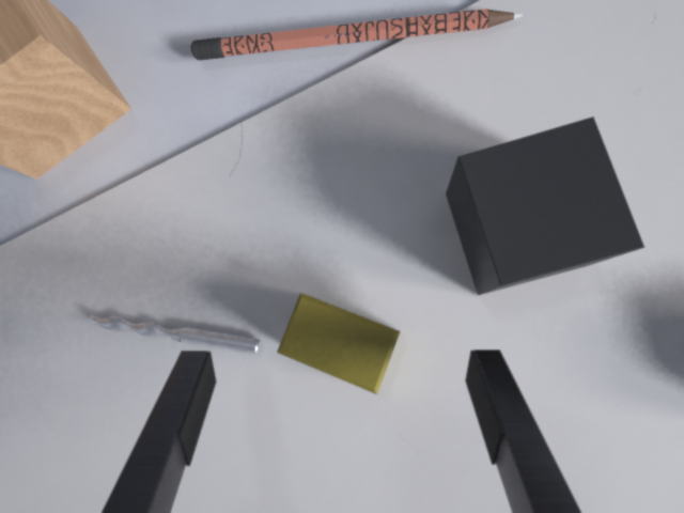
distance camera the pencil at [350, 33] Around 0.183 meters
Judging from the image, how far is the pencil at [350, 33] from the surface at [402, 269]? Around 0.096 meters
Estimate, in the real 3D scene, the distance from the block at [339, 342] to the cube at [540, 206]. Around 0.074 meters
Tell me if the block at [339, 342] is farther away than the cube at [540, 206]. Reply YES or NO. YES
Distance of the surface at [649, 270] from the lens? Around 0.163 meters
Could you work out the distance between the surface at [134, 266] and the surface at [373, 253]? Around 0.098 meters
